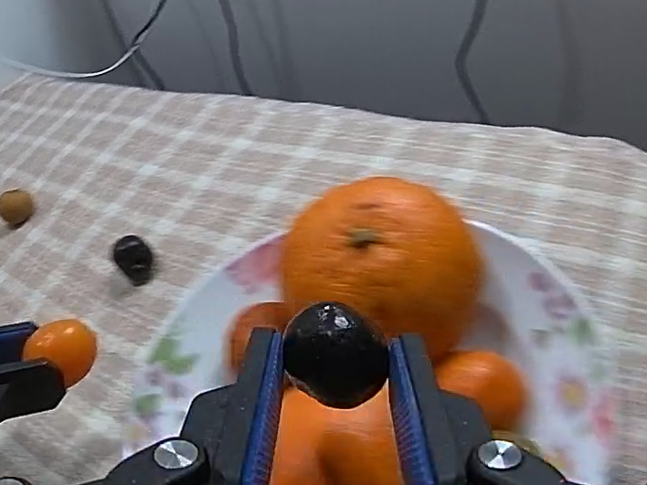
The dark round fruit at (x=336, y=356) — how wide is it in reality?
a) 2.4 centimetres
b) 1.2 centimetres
a) 2.4 centimetres
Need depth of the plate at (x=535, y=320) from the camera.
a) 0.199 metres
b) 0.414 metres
a) 0.199 metres
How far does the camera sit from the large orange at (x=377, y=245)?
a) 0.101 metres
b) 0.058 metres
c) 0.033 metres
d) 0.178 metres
d) 0.178 metres
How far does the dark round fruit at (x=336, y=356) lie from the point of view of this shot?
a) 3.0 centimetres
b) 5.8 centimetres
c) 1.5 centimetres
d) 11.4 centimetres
d) 11.4 centimetres
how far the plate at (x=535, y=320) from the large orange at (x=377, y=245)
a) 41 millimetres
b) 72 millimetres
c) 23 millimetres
b) 72 millimetres
